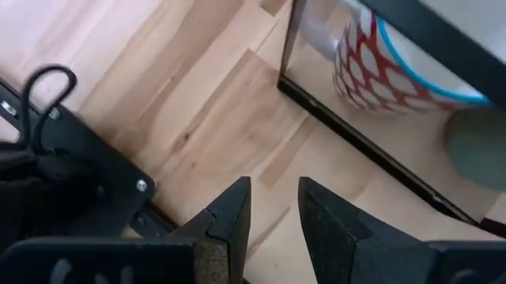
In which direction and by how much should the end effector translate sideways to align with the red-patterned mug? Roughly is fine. Relative to the jaws, the side-to-side position of the red-patterned mug is 50 millimeters to the right.
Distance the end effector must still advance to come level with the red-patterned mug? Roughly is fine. The approach depth from the fingertips to the red-patterned mug is about 19 millimeters.
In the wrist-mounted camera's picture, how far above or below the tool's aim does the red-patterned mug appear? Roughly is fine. In the eye-in-hand camera, the up/down gap between the gripper's aim and the red-patterned mug is 44 millimeters up.
